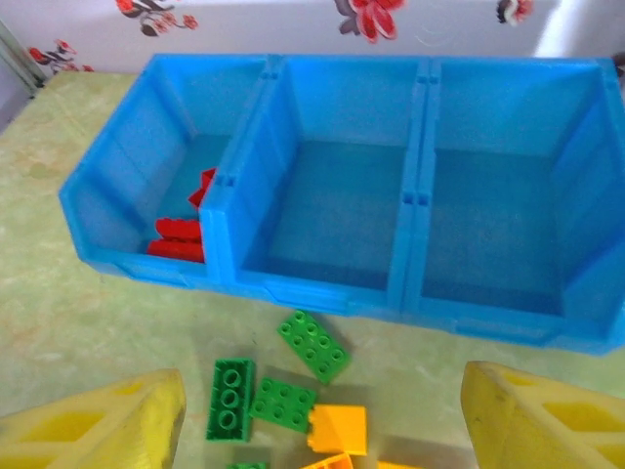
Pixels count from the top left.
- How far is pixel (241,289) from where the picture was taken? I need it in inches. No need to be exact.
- approx. 13 inches
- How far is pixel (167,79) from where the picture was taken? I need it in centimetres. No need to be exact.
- approx. 44 centimetres
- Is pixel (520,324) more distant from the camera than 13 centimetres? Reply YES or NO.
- YES
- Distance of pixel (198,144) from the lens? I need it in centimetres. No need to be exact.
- approx. 50 centimetres
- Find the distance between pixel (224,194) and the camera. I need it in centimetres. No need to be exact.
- approx. 30 centimetres
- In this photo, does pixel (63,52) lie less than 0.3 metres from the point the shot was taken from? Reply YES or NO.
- NO
